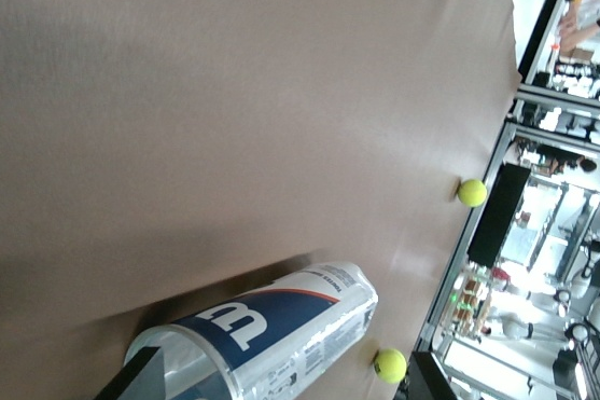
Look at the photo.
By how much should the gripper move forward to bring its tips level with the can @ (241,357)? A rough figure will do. 3 cm more.
